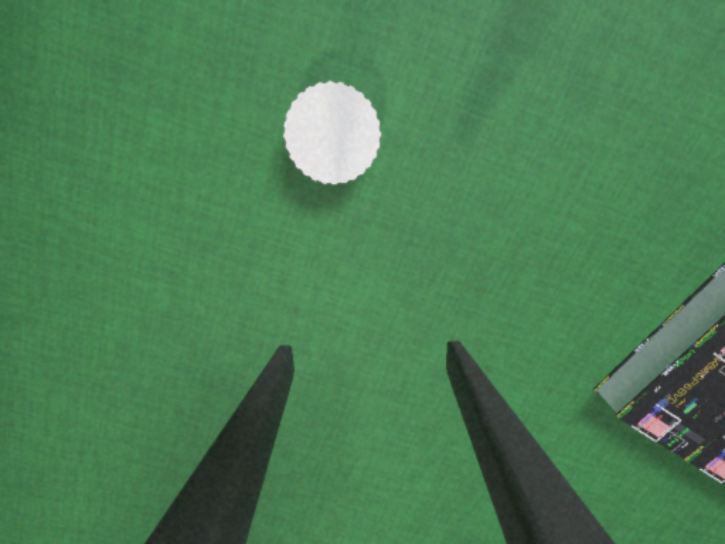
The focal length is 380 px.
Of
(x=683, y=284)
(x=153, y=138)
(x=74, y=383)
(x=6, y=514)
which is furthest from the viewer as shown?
(x=6, y=514)

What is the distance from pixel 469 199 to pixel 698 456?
8.53 inches

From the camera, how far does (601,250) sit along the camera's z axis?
0.218 meters

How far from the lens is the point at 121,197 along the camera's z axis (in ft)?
0.685

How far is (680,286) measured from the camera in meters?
0.225

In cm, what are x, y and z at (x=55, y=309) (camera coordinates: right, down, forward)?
(-18.6, 2.3, 23.2)

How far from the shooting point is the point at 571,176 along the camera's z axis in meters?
0.204

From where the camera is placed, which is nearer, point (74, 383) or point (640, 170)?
point (640, 170)

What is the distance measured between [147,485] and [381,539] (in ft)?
0.594

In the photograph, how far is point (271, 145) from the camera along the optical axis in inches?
7.84

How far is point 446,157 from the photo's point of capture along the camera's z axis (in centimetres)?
20.1

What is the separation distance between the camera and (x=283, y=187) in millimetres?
207

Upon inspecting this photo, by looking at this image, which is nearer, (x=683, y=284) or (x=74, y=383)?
(x=683, y=284)

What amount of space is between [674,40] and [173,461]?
38.5 centimetres

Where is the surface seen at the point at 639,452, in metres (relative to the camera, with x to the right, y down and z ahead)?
(0.194, 0.126, 0.268)

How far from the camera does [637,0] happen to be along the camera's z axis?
0.579 feet

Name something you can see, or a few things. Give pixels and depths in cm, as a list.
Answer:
- cap [332, 132]: 17.2 cm

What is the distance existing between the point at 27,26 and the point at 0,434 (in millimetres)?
260
